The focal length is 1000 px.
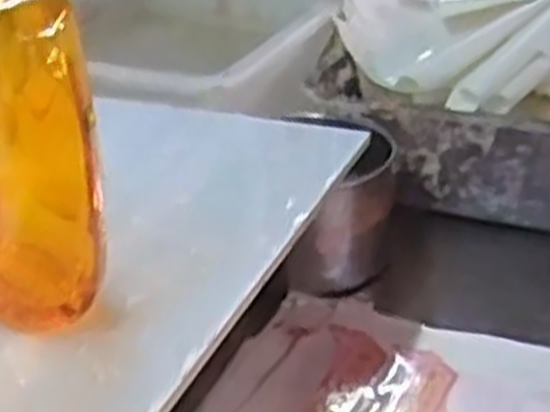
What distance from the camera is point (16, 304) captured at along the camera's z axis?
0.464m

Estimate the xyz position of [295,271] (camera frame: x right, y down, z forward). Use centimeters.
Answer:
(1.4, 4.6, 70.7)

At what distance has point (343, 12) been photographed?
3.026ft

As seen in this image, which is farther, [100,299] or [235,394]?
[235,394]

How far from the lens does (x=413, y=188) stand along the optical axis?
0.806 metres

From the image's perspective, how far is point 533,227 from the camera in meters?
0.789

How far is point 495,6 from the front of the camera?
0.891m

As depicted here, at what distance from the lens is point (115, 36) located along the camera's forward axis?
132.9 cm

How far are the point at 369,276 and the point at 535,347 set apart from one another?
0.135 meters

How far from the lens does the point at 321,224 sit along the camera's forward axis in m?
0.699

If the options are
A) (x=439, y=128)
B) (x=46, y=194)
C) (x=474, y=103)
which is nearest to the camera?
(x=46, y=194)

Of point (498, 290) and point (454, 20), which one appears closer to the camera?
point (498, 290)

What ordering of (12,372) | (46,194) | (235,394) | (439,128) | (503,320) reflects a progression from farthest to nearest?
(439,128), (503,320), (235,394), (46,194), (12,372)

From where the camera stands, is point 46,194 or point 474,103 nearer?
point 46,194

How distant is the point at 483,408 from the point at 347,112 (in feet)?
0.895

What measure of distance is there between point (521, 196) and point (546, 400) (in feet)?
0.701

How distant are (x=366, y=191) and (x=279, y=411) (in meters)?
0.183

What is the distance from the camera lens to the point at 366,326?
67.8 cm

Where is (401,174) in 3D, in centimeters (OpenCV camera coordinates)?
(10.1, -2.6, 81.2)

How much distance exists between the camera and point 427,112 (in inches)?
29.55

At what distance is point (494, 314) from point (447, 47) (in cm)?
33.3

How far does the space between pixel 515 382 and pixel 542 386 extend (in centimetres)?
1.6

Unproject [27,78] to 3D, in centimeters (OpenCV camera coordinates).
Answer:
(-11.6, -6.0, 46.2)
